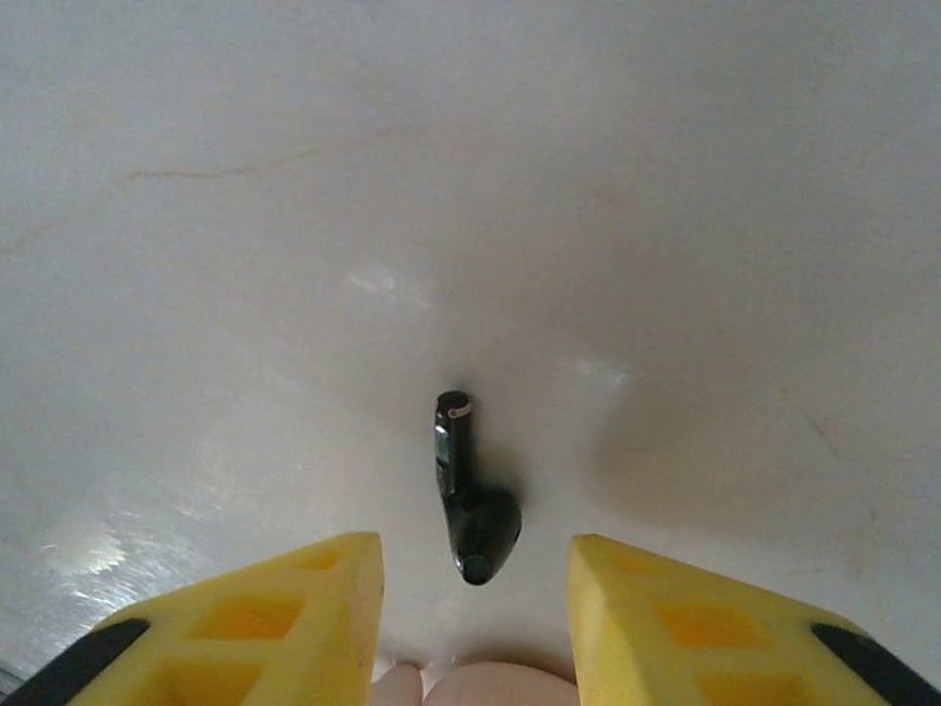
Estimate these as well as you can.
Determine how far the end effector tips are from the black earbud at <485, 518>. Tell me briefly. Estimated at 0.3 inches.
